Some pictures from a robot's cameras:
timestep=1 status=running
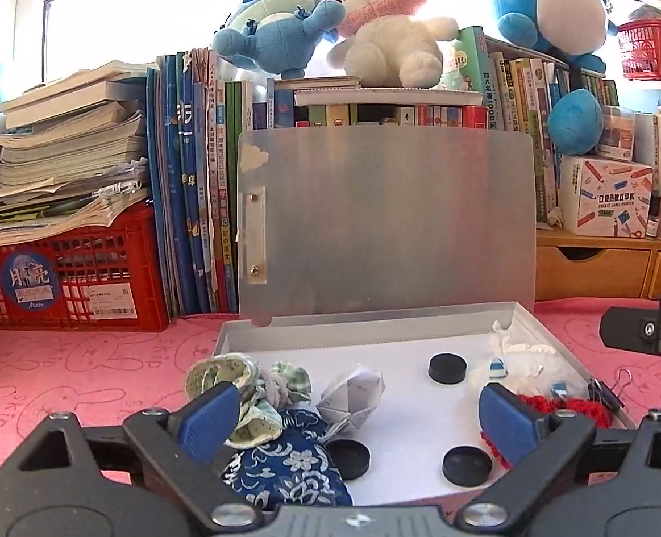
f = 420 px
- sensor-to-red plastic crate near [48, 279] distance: 439 millimeters
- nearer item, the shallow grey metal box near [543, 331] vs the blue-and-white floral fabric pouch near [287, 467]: The blue-and-white floral fabric pouch
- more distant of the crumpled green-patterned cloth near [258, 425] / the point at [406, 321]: The point at [406, 321]
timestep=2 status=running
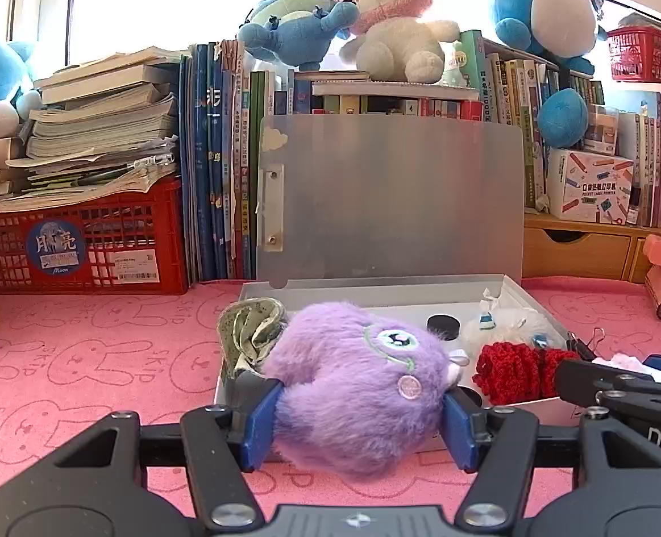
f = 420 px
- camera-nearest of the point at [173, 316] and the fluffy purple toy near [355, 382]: The fluffy purple toy near [355, 382]
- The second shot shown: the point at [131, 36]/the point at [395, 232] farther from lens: The point at [131, 36]
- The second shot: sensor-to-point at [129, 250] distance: 488 millimeters
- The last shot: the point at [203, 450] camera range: 81 millimeters
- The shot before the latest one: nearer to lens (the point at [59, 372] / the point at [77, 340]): The point at [59, 372]
